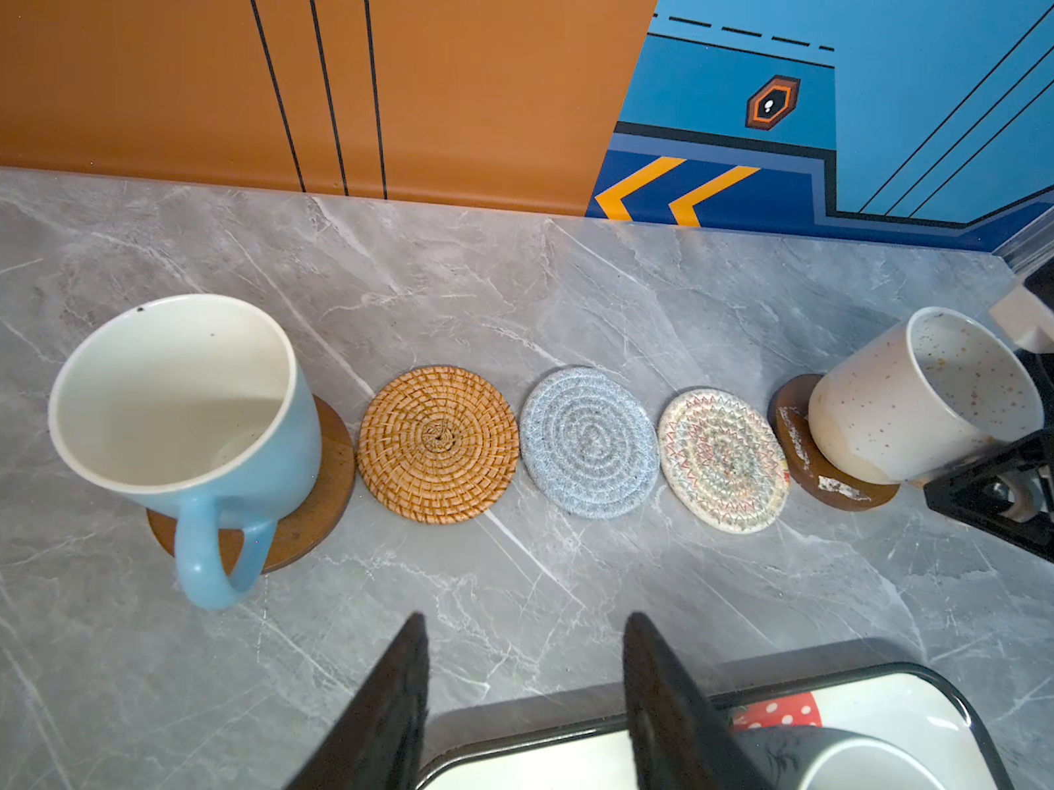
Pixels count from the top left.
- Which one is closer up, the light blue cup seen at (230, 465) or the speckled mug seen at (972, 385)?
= light blue cup
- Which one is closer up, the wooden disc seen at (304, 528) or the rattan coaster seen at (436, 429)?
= wooden disc
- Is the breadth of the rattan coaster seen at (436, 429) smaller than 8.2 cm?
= No
